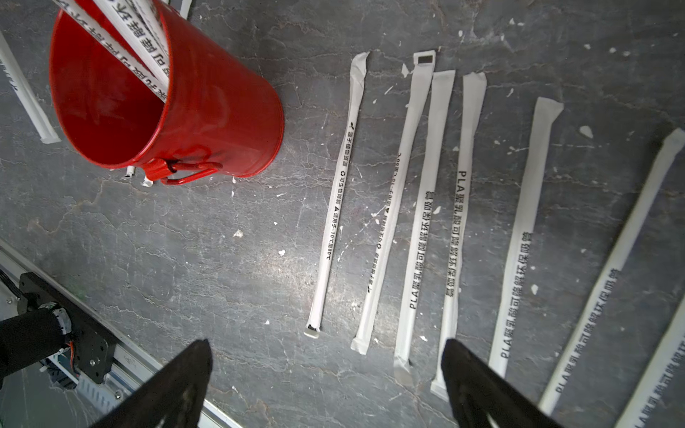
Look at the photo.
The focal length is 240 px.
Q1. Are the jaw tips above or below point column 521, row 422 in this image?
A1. above

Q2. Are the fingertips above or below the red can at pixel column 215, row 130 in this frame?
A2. below

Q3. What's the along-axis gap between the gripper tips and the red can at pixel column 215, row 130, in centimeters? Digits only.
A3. 9.3

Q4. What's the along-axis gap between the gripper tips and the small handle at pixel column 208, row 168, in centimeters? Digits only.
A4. 9.7

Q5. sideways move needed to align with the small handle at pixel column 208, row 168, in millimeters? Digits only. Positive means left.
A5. +85

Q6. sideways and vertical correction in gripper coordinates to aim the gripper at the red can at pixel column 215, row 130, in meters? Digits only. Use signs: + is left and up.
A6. (+0.073, +0.065)

